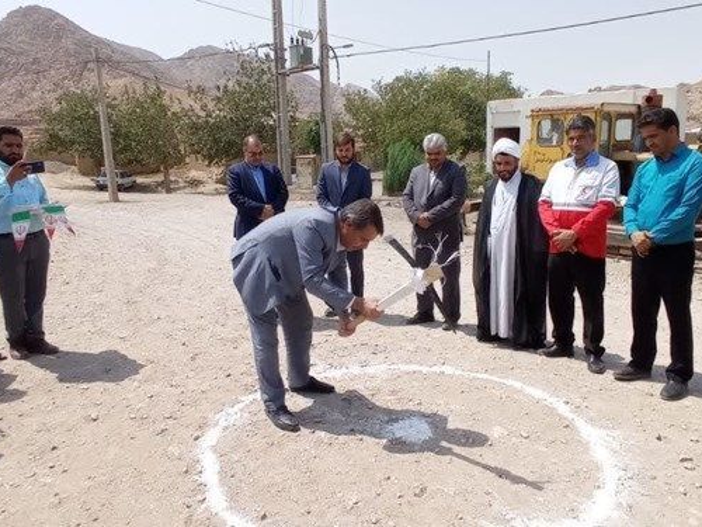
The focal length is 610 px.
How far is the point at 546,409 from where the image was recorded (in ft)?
13.7

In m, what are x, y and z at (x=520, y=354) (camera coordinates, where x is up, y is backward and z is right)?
(-0.77, -5.26, 1.42)

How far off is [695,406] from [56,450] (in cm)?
413

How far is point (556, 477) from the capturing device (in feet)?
11.0

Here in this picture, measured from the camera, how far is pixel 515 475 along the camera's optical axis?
3352mm

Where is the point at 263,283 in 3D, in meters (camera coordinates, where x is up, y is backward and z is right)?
(-0.12, -3.73, -0.54)

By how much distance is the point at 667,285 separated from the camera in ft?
14.1

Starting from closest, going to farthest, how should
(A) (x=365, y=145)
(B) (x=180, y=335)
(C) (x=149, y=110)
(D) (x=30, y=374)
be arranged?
1. (D) (x=30, y=374)
2. (B) (x=180, y=335)
3. (C) (x=149, y=110)
4. (A) (x=365, y=145)

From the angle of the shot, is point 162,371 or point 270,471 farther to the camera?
point 162,371

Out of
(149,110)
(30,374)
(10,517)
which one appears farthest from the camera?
(149,110)

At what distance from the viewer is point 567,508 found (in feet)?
10.1

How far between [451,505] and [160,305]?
482 cm

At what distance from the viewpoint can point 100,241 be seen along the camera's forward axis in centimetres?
1185

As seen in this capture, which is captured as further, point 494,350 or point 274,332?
point 494,350

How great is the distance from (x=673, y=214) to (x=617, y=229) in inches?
228

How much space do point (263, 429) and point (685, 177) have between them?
320cm

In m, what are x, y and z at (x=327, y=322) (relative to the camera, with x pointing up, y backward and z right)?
(-0.61, -6.32, -0.24)

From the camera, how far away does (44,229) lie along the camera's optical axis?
494cm

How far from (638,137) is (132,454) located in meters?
11.8

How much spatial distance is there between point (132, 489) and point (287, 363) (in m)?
1.67

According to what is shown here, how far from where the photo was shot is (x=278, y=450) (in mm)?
3609

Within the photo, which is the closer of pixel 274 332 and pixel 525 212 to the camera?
pixel 274 332

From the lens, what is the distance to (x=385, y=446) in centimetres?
367
